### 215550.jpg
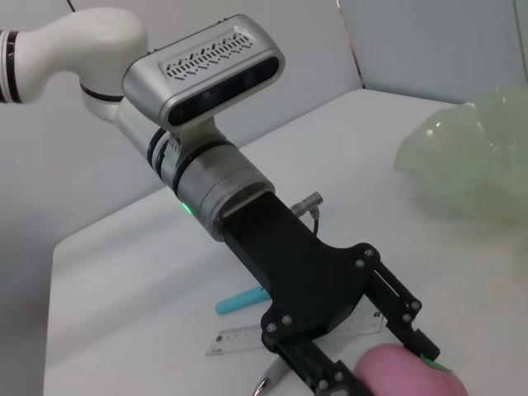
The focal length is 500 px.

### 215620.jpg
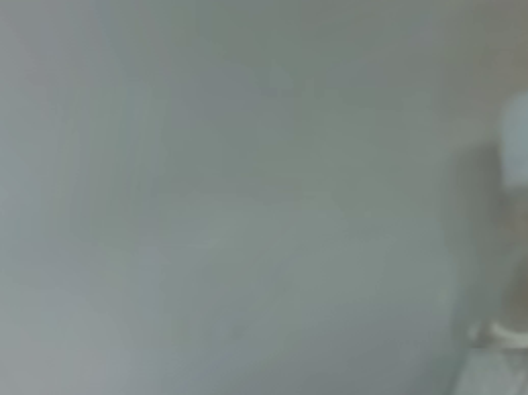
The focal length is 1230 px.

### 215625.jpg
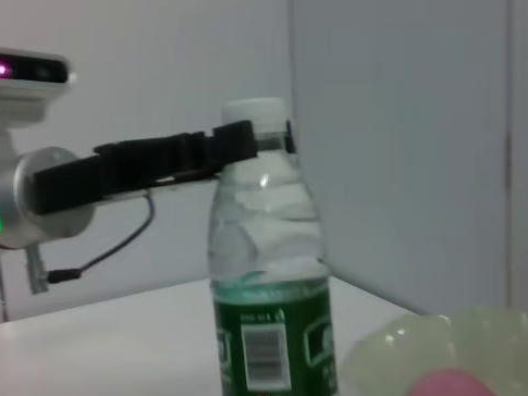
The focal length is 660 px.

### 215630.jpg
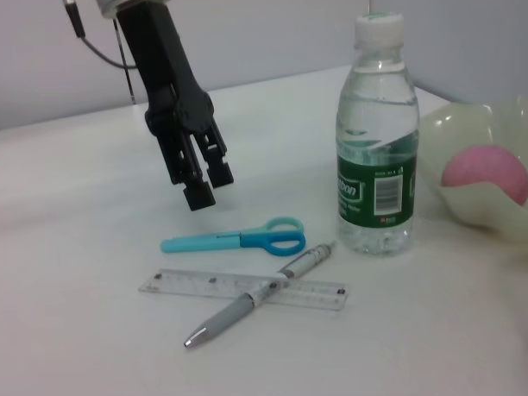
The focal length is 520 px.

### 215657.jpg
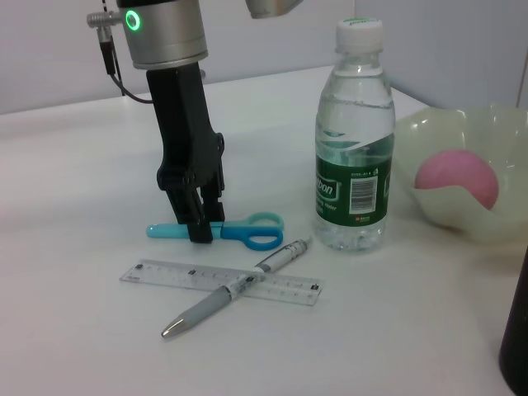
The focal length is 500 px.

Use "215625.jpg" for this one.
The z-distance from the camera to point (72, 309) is 32.4 inches.
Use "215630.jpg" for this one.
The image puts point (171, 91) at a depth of 15.9 inches.
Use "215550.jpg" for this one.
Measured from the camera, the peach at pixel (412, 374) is 10.7 inches away.
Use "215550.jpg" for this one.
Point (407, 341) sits 11.8 inches from the camera.
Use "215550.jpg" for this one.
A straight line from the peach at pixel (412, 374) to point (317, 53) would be 27.9 inches long.
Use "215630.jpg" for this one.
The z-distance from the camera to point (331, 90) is 31.3 inches.
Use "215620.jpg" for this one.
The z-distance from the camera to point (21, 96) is 9.5 inches.
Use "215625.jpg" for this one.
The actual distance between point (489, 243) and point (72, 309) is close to 19.8 inches.
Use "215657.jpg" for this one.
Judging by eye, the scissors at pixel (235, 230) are 17.4 inches from the camera.
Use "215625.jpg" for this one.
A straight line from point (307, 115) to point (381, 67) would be 7.2 inches long.
